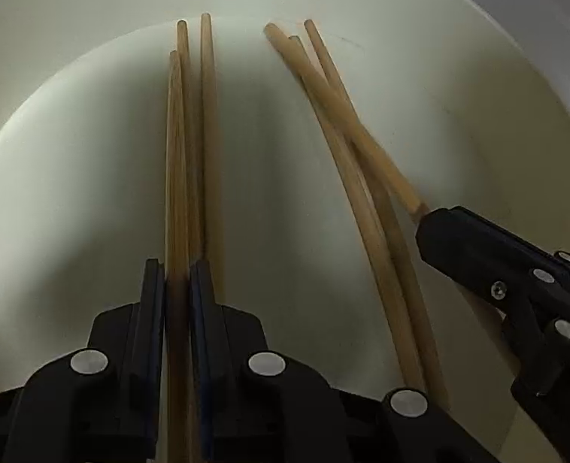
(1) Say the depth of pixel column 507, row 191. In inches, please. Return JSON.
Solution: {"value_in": 9.1}
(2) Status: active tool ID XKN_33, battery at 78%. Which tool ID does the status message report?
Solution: XKN_33
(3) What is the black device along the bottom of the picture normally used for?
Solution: It is a gripper, normally used for grasping and holding objects.
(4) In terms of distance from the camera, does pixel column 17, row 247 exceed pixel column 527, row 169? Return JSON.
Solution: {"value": false}
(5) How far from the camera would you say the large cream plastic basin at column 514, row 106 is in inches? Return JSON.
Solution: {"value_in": 8.4}
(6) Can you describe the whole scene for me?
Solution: Several thin wooden sticks, resembling chopsticks, are seen against a pale, rounded container-like surface in dim light. Black gripper parts reach in from the bottom and right, with one stick lined up between two fingers at the lower left.
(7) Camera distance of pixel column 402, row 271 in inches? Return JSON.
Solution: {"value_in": 7.4}
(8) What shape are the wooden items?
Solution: They are long, thin, straight sticks.
